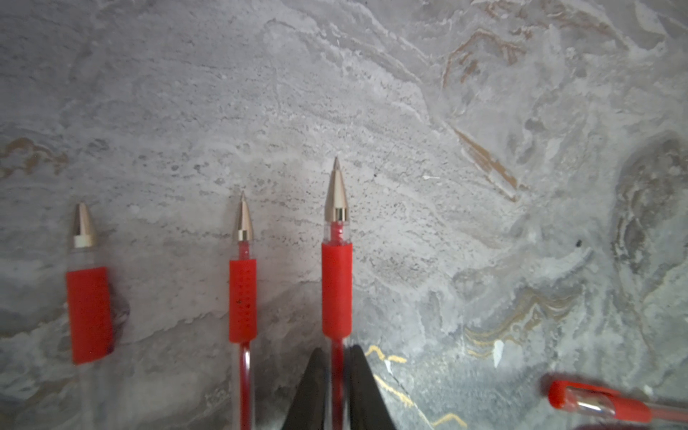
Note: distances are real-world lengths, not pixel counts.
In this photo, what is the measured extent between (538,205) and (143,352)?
20.1 centimetres

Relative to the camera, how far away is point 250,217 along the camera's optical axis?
0.100m

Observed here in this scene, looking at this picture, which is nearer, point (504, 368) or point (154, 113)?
point (154, 113)

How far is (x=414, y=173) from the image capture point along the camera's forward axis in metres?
0.121

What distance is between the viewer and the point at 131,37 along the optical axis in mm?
97

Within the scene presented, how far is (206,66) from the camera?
103mm

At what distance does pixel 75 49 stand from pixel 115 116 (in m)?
0.027

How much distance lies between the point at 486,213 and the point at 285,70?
121mm

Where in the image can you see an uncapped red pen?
(337, 291)

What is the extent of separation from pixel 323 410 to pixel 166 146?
10.5cm

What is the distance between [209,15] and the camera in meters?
0.104

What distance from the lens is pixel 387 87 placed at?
4.77 inches

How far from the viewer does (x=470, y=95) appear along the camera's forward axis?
0.132 metres

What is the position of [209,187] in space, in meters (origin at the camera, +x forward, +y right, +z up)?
(0.099, -0.053, 0.012)

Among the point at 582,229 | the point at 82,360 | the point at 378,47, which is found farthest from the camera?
the point at 582,229

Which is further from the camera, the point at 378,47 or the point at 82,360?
the point at 378,47

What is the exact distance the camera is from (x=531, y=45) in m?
0.145

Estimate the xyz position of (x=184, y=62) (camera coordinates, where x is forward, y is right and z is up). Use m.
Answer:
(0.101, -0.064, 0.062)
